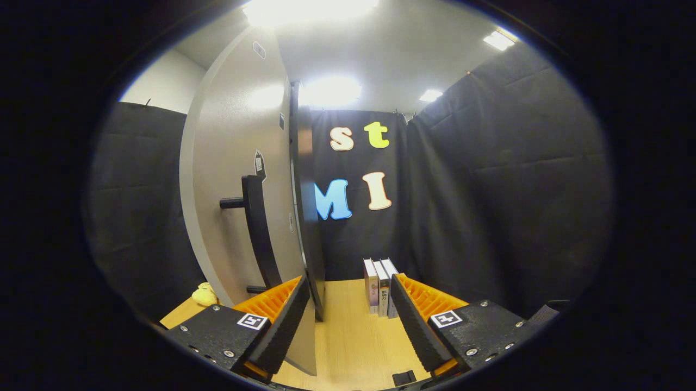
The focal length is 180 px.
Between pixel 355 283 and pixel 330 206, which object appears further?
pixel 330 206

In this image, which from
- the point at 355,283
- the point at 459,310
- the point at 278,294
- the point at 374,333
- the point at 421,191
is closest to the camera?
the point at 459,310

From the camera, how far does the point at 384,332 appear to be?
43.6cm

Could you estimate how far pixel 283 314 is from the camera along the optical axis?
0.269 feet

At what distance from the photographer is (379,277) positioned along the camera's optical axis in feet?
1.59

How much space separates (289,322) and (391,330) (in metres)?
0.57

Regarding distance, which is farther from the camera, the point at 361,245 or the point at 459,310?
the point at 361,245

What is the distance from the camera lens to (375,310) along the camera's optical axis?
0.55 meters

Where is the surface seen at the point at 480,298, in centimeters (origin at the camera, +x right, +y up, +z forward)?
(57.4, -49.6, 52.2)

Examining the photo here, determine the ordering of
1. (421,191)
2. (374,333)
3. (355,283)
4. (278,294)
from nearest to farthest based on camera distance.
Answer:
(278,294) → (374,333) → (355,283) → (421,191)

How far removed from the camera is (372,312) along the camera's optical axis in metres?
0.56

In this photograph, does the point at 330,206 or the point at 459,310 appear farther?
the point at 330,206

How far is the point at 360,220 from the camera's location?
115.0cm

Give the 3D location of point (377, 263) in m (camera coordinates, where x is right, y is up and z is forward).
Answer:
(0.084, -0.243, 0.586)

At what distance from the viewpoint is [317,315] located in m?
0.53

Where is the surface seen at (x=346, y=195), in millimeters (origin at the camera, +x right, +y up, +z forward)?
(-44, 51, 1160)

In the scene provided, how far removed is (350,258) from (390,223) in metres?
0.37

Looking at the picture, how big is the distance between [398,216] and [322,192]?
0.54 m

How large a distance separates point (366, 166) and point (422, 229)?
60.1 cm

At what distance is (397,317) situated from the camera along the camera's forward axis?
505mm

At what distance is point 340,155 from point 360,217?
1.655 feet

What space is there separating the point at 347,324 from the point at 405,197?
3.147ft

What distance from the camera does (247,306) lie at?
80mm
